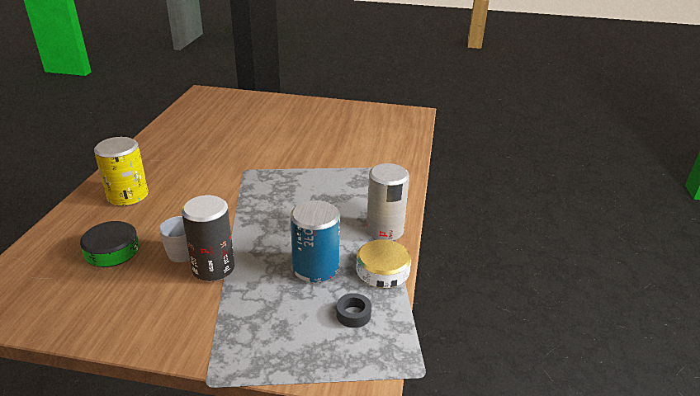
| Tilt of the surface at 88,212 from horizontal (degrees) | 0° |
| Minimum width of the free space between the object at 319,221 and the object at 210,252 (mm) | 92 millimeters |
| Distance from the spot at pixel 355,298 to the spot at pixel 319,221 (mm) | 123 millimeters |
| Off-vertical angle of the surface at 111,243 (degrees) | 89° |
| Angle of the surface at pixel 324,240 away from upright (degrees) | 0° |
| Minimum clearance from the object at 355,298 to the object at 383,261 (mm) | 39 millimeters |
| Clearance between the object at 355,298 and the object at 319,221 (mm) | 54 millimeters |
